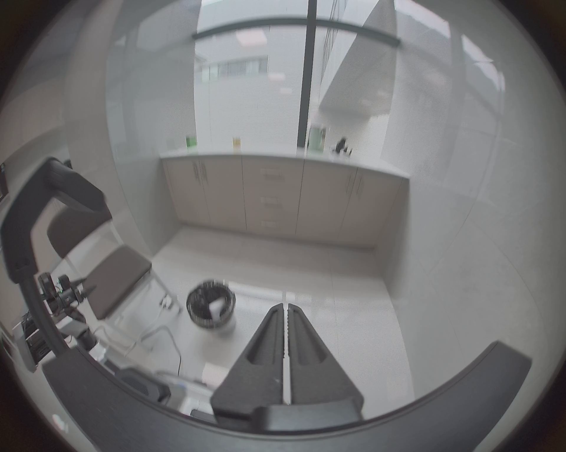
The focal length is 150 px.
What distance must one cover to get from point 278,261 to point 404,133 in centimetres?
149.9

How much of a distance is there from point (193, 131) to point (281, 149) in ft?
3.635

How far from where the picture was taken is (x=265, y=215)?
1278mm

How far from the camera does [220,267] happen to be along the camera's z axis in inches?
45.40

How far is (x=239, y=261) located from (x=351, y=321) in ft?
3.112

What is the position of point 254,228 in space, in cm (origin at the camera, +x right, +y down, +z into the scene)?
(-26.0, 2.0, 137.6)

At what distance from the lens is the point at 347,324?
0.827 meters

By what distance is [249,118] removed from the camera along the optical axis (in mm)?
1313

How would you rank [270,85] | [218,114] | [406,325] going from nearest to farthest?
[406,325] < [270,85] < [218,114]

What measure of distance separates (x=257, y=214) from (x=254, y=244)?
0.997 ft

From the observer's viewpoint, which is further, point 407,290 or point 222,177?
point 222,177

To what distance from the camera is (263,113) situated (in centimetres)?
126.7

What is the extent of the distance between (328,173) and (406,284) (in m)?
0.942

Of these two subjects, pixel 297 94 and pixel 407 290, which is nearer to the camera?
pixel 407 290

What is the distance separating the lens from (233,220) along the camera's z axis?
1.355 meters

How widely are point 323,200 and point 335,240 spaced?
0.414 meters

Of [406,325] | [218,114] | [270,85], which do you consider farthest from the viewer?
[218,114]

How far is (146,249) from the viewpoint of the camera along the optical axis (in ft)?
3.551

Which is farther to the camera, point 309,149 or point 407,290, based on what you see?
point 309,149

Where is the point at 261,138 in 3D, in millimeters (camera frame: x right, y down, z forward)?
(-215, -890, 1415)

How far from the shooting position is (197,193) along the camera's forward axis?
4.071 ft

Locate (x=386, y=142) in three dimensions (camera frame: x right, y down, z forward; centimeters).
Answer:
(100.5, -80.8, 118.8)

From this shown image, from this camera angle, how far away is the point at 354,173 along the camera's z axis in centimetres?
96.7
